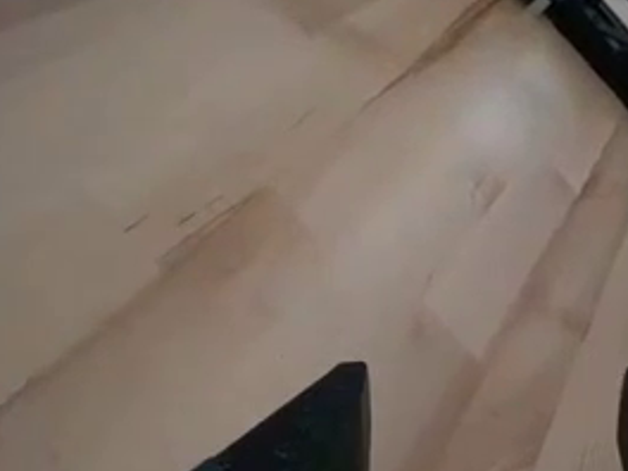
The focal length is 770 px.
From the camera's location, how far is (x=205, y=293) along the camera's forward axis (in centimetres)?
30.9

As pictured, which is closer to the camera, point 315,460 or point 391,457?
point 315,460

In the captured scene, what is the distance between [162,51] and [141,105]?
3.7cm

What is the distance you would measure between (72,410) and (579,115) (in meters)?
0.44

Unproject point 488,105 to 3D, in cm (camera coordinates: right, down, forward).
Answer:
(11.6, -8.6, 50.2)

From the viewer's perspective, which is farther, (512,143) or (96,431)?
(512,143)

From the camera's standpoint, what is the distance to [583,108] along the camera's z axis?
0.58 meters

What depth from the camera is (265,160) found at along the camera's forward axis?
1.197 feet

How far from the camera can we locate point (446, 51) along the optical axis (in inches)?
19.90

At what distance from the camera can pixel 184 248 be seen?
315mm

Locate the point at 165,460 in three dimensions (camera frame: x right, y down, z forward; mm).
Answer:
(-49, 76, 265)

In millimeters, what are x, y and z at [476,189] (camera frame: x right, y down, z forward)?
(96, -27, 446)

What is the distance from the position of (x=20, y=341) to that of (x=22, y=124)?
88 millimetres

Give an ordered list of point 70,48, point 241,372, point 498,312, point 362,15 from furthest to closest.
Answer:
point 362,15 → point 498,312 → point 70,48 → point 241,372

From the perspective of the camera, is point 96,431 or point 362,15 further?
point 362,15

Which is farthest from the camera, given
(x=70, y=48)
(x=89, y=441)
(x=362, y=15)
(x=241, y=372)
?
(x=362, y=15)

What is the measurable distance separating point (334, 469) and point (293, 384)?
0.755 ft

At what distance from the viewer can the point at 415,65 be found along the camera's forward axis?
1.560 feet

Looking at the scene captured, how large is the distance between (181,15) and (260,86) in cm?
4.9

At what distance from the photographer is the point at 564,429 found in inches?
15.02

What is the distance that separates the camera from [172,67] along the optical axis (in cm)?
36.3

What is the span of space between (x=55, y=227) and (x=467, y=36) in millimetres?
340

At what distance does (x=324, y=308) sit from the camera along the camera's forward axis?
0.34 meters
